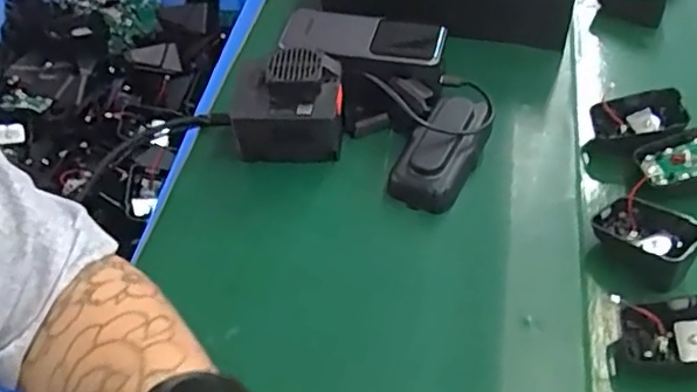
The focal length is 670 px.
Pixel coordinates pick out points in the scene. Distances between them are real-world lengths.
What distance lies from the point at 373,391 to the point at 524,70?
30.2 cm

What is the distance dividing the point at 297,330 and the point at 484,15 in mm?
320

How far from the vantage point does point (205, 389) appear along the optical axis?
0.27 m

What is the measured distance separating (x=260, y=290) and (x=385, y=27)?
0.23 m

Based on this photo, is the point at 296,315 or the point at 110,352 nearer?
the point at 110,352

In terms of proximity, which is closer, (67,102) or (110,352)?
(110,352)

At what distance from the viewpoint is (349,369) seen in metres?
0.49

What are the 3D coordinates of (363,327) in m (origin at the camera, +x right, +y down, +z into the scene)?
(0.012, 0.096, 0.488)

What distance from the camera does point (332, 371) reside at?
0.49m

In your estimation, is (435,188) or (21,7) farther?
(21,7)

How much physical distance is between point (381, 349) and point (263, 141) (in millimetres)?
176

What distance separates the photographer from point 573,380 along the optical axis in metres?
0.38

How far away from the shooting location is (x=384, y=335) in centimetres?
48.2

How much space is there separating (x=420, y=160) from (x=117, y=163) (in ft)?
1.15

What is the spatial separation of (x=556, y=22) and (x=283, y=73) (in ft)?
0.82

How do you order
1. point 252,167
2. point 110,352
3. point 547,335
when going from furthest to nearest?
point 252,167 > point 547,335 > point 110,352

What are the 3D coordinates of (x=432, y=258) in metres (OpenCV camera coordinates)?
(0.060, 0.044, 0.471)

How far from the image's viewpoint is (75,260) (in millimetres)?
331

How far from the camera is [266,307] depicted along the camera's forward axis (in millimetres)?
506

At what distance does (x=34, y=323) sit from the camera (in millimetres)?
316

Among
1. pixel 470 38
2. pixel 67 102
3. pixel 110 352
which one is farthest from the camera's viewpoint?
pixel 67 102

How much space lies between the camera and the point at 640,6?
63.2 centimetres

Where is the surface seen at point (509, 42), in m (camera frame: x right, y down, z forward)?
(0.148, -0.139, 0.604)
